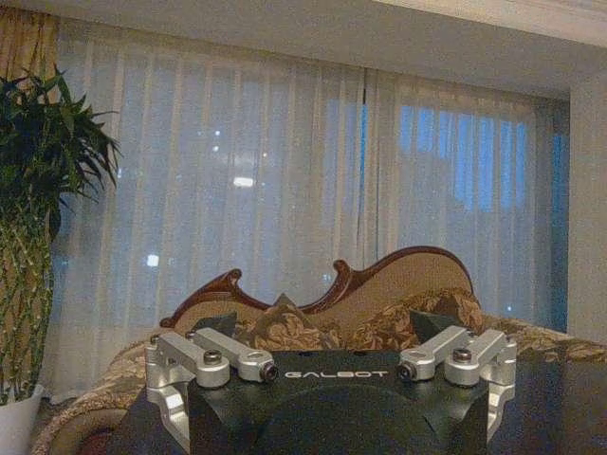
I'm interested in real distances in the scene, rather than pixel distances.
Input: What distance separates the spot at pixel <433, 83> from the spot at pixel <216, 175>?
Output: 1.85 m.
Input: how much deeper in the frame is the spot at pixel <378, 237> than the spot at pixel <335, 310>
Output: 0.78 m.
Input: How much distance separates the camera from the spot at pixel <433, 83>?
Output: 2.95 m.
